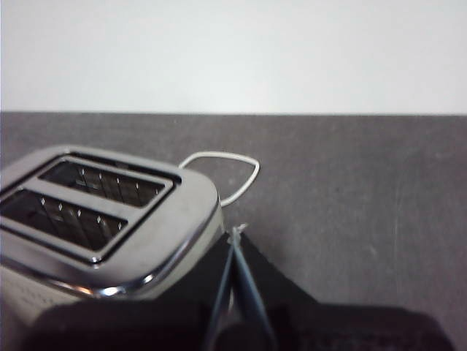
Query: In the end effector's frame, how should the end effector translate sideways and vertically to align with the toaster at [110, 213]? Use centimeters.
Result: left 11.3 cm / down 6.4 cm
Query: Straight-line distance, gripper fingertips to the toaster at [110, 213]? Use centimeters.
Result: around 19.3 cm
